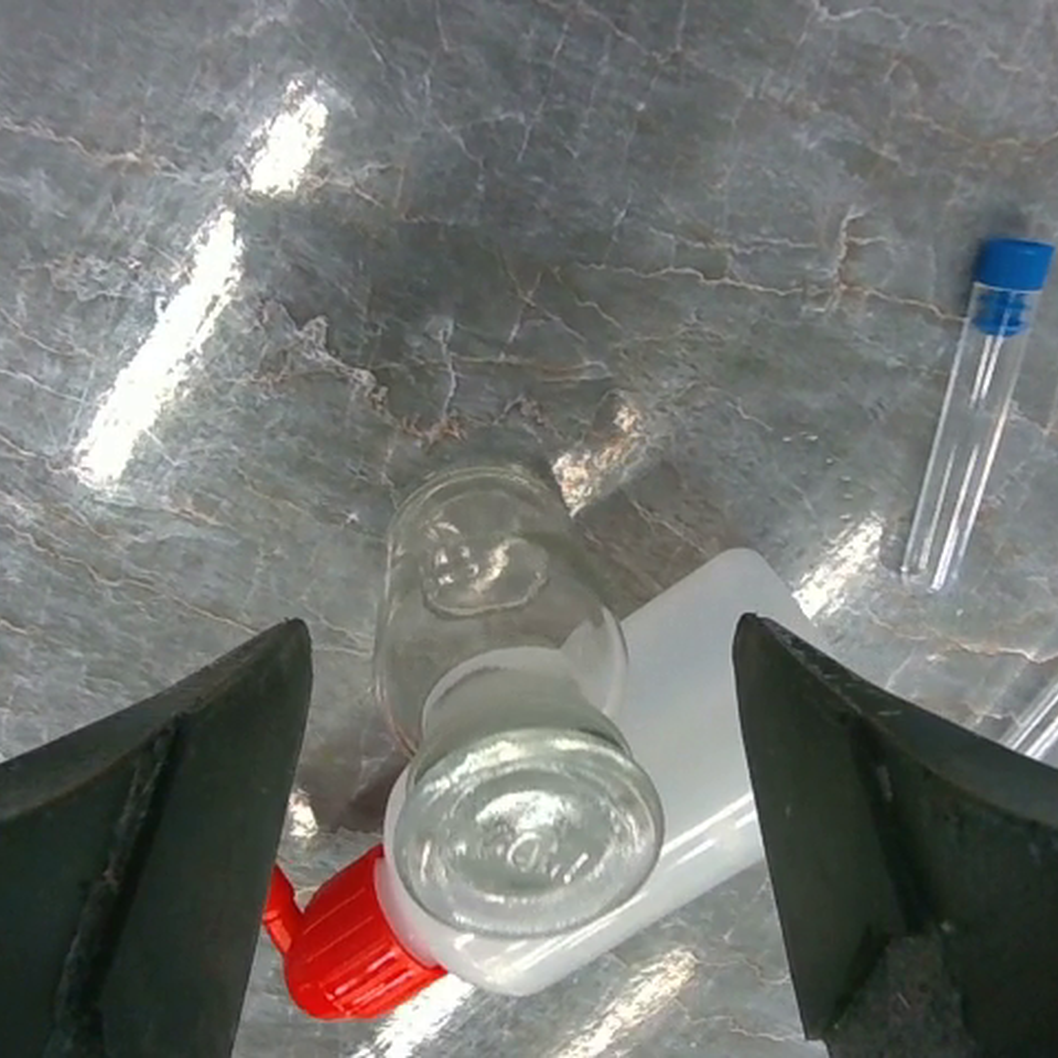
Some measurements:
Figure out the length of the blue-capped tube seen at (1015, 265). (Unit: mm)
Somewhere around 87 mm.
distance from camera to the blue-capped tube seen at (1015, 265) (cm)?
The blue-capped tube seen at (1015, 265) sits about 17.5 cm away.
